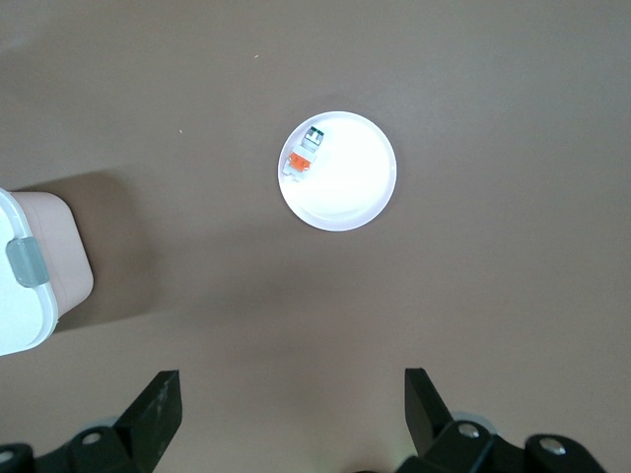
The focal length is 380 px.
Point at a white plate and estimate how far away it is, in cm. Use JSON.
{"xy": [350, 192], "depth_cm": 61.5}
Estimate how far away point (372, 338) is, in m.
0.66
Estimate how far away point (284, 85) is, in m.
0.59
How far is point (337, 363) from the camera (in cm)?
67.6
